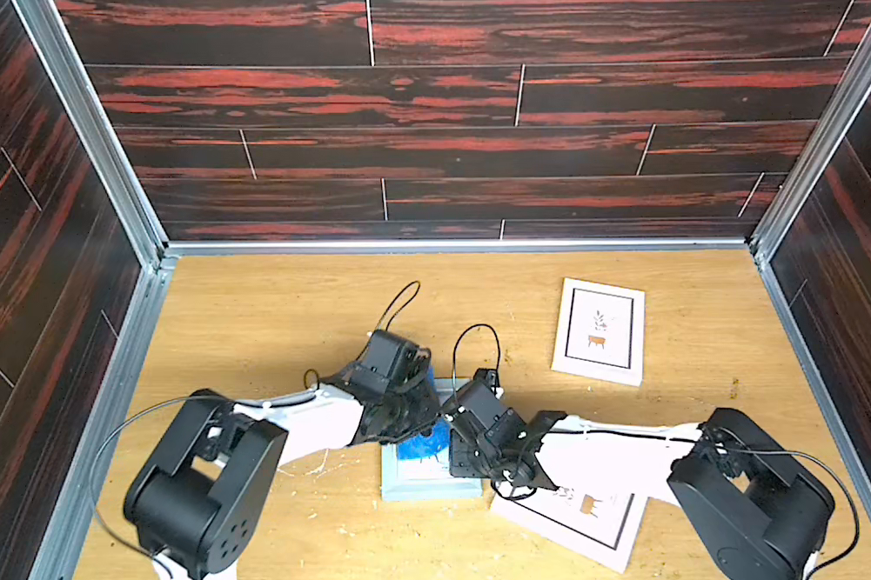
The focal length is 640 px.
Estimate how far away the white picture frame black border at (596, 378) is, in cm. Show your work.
True size ~ 14.9 cm
Endpoints: (550, 368), (642, 389)
Size in the image = sqrt((642 - 550)**2 + (389 - 368)**2) = 94 px
Distance from the camera = focal length * true size / size in the image = 640 * 14.9 / 94 = 101.4 cm
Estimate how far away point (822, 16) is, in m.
0.916
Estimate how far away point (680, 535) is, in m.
0.887
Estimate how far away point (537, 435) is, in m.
0.688
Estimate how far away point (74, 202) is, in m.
1.000
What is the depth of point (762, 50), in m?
0.946
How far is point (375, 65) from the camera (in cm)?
95.6
